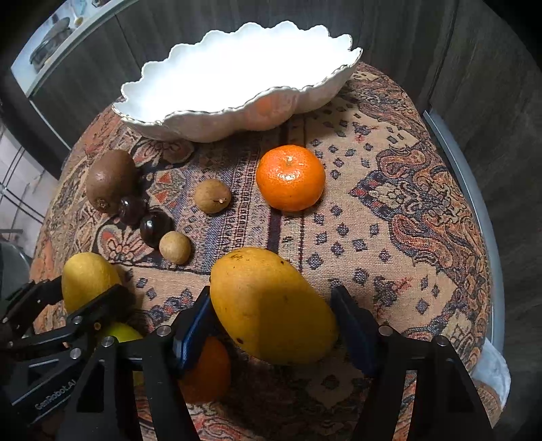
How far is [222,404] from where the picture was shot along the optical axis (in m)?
0.099

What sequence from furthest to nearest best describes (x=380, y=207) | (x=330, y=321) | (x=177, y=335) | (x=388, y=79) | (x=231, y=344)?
(x=388, y=79), (x=380, y=207), (x=231, y=344), (x=330, y=321), (x=177, y=335)

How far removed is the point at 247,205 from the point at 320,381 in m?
0.131

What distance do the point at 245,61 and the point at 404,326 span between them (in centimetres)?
37.2

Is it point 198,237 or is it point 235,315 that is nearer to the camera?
point 235,315

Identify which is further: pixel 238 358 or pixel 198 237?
pixel 198 237

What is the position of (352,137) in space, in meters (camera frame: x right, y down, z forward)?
(0.073, -0.089, 0.170)

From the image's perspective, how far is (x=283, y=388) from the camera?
10.2 centimetres

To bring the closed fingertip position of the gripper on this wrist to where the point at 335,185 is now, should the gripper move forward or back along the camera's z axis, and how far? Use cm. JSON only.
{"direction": "forward", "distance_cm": 2.2}

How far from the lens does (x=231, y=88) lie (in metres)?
0.217

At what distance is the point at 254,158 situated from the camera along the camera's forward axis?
171mm

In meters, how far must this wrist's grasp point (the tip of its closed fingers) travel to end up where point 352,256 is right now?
0.054

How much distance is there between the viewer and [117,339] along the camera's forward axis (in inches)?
2.46

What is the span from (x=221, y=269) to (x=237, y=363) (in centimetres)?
6.4

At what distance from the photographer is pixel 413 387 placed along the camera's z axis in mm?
88

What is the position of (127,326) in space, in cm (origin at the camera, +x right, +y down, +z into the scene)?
(-9.3, 5.9, 9.8)

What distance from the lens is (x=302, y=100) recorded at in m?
0.134

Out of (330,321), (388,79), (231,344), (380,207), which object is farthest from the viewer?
(388,79)

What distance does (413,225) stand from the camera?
13.2 cm

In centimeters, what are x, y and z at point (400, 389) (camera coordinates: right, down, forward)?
(3.8, 4.7, 4.1)

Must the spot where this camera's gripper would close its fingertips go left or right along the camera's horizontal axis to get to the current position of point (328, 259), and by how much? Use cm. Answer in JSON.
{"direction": "right", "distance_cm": 3.3}

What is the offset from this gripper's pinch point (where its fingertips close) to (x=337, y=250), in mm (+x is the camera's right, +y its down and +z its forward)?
(40, -25, 3)

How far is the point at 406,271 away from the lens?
4.75 inches

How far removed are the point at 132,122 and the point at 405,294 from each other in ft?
0.776

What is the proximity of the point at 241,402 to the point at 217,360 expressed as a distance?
44 mm

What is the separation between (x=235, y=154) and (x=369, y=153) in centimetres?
11.9
